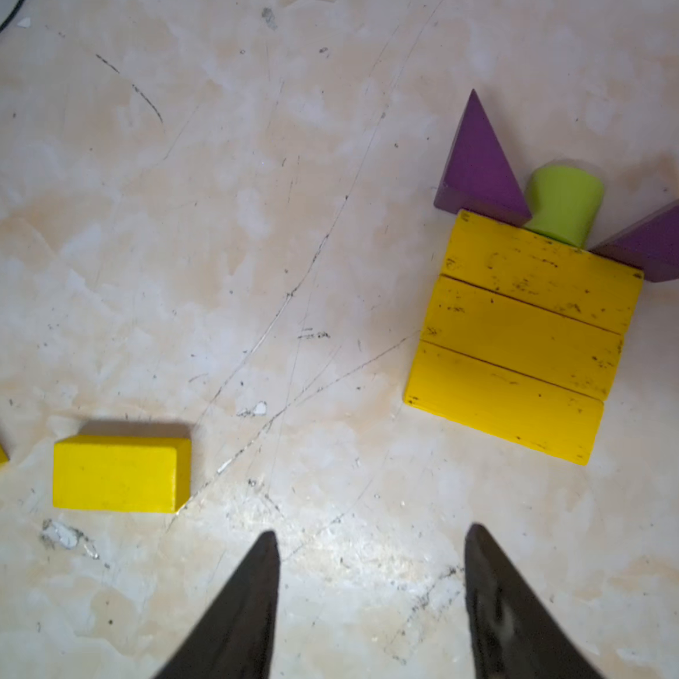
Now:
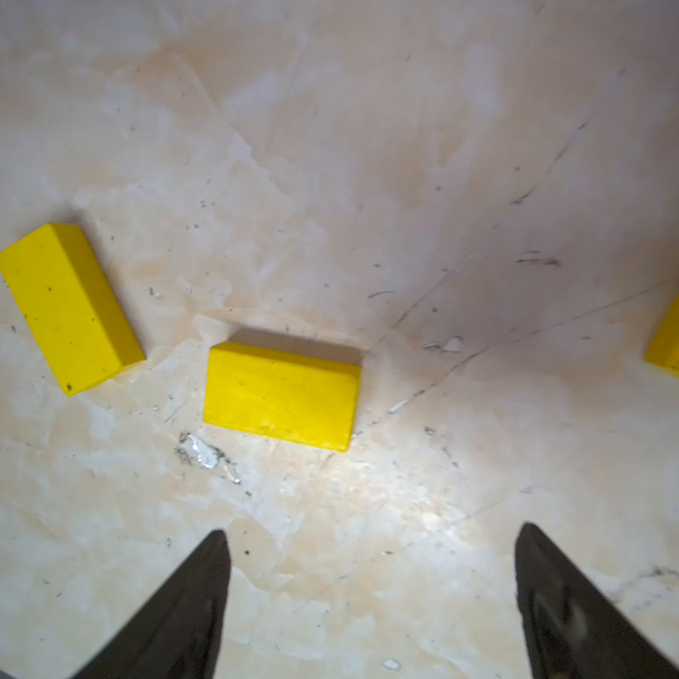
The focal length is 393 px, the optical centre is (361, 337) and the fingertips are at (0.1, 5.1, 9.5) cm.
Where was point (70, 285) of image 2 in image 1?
out of view
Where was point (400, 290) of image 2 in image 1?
[213, 372]
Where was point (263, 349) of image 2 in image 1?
[102, 437]
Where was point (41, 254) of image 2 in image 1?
out of view
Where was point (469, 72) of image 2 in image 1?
[241, 208]
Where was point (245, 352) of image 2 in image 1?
[83, 442]
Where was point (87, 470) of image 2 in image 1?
out of view
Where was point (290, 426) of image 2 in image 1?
[126, 498]
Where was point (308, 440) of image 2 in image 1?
[145, 508]
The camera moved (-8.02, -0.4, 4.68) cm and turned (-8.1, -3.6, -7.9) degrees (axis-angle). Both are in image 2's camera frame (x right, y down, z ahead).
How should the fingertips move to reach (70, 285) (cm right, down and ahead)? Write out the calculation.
Same point in image 1: out of view, so can't triangulate
Estimated depth ~ 16.0 cm
Right of the camera = (x - centre x) * depth / focal length = (70 - 361) * 16.0 / 393 = -11.8 cm
Down from the camera = (y - centre y) * depth / focal length = (285 - 337) * 16.0 / 393 = -2.1 cm
Offset = (right, down, depth) - fingertips = (-11.8, -2.1, 16.0) - (0.1, 5.1, 9.5) = (-11.9, -7.2, 6.5) cm
Would the fingertips close on that exact spot? no
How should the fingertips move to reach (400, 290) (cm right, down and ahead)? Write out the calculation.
Same point in image 1: (213, 372)
Lens distortion: small
With the camera's turn undone = (213, 372) rotated by (8.1, 3.6, 7.9) degrees = (241, 298)
Parallax in x = 241 - 400 = -159 px
Pixels from centre = 241 - 361 = -120 px
Depth = (focal length * move right - pixels from centre * move ahead) / parallax = (393 * (-8.02) - (-120) * 4.68) / (-159) = (-3151.86 - (-561.6)) / (-159) = -2590.26 / (-159) = 16.3 cm
Right of the camera ~ 1.6 cm
Down from the camera ~ -1.8 cm
Offset = (right, down, depth) - fingertips = (1.6, -1.8, 16.3) - (0.1, 5.1, 9.5) = (1.5, -6.9, 6.8) cm
Would the fingertips close on that exact spot? no
